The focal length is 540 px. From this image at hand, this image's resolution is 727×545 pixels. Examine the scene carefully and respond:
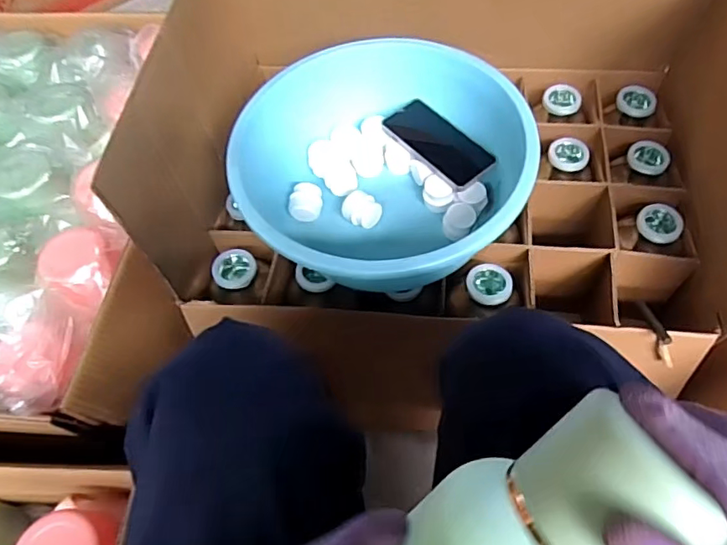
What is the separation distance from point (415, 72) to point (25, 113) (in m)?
0.555

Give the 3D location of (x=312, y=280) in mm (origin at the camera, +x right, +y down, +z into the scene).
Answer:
(-64, 10, 692)

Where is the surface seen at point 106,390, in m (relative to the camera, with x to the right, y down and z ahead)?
(-0.285, 0.131, 0.621)

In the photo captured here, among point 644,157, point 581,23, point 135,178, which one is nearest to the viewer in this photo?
point 135,178

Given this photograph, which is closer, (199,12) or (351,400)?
(199,12)

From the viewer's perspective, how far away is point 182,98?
0.671 meters

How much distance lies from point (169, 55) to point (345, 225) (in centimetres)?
28.8

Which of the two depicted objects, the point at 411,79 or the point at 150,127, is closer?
the point at 150,127

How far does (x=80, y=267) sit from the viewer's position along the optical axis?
66.6 cm

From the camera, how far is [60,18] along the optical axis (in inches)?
37.52

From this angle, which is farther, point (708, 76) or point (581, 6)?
point (581, 6)

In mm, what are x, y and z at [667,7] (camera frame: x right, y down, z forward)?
(434, -379, 736)

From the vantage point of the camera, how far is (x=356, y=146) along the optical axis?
0.762 meters

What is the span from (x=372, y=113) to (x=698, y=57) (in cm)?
45.8

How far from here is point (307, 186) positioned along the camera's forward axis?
73.0 centimetres

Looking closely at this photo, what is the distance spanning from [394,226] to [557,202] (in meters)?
0.247

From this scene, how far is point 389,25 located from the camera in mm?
918

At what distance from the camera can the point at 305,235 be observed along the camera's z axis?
71.6 centimetres

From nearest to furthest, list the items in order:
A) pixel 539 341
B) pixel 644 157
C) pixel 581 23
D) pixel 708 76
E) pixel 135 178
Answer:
pixel 539 341
pixel 135 178
pixel 708 76
pixel 644 157
pixel 581 23

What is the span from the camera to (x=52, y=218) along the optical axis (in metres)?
0.722

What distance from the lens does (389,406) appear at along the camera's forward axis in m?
0.802

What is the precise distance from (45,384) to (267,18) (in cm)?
62.2

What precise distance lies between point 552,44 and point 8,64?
0.867 meters
